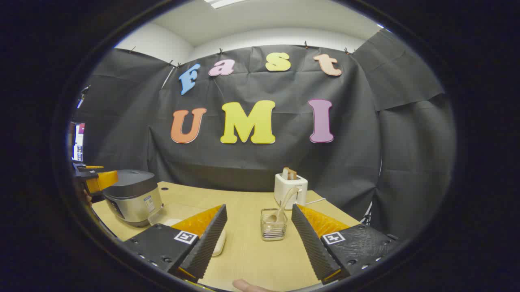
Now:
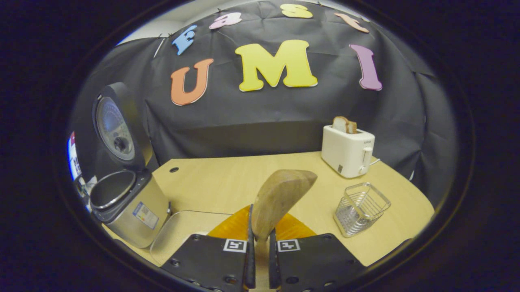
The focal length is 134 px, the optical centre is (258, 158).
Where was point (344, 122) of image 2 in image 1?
[287, 171]
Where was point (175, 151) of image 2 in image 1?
[166, 176]
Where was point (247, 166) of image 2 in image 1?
[216, 196]
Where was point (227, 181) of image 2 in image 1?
[199, 203]
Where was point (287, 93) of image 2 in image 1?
[252, 147]
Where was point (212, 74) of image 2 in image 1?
[204, 123]
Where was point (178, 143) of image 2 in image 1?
[170, 171]
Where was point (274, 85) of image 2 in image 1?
[244, 141]
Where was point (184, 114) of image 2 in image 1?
[178, 150]
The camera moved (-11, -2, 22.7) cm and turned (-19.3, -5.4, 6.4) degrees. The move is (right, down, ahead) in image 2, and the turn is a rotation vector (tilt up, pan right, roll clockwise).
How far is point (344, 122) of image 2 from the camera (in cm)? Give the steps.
In image 1: (287, 171)
Lens distortion: too large to triangulate
Depth ≈ 40.0 cm
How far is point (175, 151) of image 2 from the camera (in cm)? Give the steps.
In image 1: (166, 176)
Lens distortion: too large to triangulate
Depth ≈ 73.1 cm
